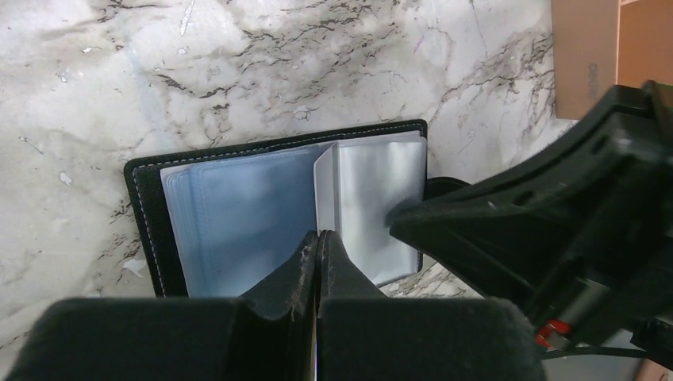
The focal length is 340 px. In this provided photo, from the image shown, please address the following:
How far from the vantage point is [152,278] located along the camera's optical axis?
150 mm

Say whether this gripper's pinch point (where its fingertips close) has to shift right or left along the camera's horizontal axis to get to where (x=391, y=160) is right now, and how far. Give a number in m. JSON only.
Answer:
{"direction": "right", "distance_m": 0.037}

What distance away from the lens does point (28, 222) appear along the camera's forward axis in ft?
0.404

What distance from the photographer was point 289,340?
0.160ft

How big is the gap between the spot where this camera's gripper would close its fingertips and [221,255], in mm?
52

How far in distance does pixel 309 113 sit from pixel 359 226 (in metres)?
0.071

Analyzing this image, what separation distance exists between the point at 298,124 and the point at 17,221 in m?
0.115

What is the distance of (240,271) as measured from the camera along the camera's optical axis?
0.170 metres

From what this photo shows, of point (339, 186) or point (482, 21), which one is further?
point (482, 21)

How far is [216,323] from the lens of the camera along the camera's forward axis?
0.107 ft

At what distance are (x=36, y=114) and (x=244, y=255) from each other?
0.096 metres

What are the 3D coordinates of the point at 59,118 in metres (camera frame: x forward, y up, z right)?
(0.121, 0.027, -0.099)

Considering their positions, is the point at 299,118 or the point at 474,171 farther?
the point at 474,171

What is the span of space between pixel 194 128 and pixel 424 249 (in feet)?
0.430

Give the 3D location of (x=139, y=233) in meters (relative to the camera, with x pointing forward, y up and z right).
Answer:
(0.143, -0.016, -0.084)

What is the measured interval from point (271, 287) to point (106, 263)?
3.77 inches

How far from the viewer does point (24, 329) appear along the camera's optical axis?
13.0 centimetres

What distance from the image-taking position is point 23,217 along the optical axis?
122 millimetres

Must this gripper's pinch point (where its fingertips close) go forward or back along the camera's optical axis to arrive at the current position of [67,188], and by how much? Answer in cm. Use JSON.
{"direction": "back", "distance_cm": 2.2}

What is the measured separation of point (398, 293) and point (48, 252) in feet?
0.632

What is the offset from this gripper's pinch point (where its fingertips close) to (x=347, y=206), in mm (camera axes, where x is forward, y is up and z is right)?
(44, 12, 11)

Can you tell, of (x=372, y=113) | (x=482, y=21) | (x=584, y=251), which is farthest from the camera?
(x=482, y=21)

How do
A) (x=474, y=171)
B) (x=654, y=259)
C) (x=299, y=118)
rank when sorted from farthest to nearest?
(x=474, y=171)
(x=299, y=118)
(x=654, y=259)

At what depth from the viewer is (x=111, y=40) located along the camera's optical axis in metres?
0.123

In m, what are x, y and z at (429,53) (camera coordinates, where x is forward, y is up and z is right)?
(0.201, 0.083, 0.053)

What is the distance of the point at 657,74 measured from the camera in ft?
0.852

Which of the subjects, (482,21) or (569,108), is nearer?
(482,21)
